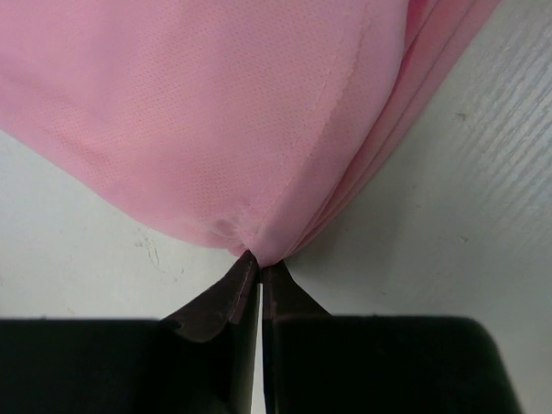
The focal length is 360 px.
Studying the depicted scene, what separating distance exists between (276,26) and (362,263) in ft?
0.28

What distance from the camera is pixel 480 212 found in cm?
11.0

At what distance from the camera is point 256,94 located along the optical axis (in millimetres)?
118

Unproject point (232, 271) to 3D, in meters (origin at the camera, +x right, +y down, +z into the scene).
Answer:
(-0.014, 0.021, 0.117)

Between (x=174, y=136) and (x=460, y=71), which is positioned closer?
(x=460, y=71)

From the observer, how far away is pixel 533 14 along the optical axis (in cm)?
8.6

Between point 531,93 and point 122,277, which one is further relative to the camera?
point 122,277

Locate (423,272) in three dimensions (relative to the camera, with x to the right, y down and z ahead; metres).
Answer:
(0.052, 0.023, 0.126)

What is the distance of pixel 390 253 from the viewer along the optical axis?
0.13m

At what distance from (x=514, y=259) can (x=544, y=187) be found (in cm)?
2.5

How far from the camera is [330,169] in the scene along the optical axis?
116 mm

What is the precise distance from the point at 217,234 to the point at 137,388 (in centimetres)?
12.0

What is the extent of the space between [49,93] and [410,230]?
0.15m

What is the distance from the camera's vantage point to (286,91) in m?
0.11

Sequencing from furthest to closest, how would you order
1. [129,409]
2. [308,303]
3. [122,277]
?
[122,277]
[308,303]
[129,409]

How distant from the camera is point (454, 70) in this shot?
0.318 ft

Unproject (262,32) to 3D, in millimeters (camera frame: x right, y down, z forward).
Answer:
(-4, -52, 107)

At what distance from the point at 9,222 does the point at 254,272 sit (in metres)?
0.19

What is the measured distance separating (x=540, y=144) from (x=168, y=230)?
0.453ft

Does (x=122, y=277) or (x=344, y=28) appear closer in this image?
(x=344, y=28)

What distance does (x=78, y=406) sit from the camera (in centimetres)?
2.9

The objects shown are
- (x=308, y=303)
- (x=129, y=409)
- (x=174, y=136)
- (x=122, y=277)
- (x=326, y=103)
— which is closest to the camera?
(x=129, y=409)

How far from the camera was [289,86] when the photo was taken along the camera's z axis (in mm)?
113
